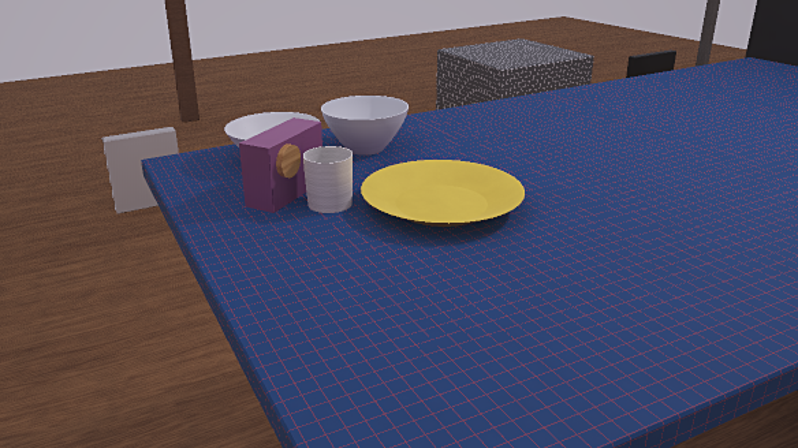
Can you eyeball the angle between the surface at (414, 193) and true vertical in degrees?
88°

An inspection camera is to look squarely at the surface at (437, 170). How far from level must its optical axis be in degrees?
61°

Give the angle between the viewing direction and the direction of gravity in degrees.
64°

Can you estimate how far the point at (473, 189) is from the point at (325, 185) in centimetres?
20 cm

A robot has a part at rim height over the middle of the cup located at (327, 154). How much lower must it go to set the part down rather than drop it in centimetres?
6 cm

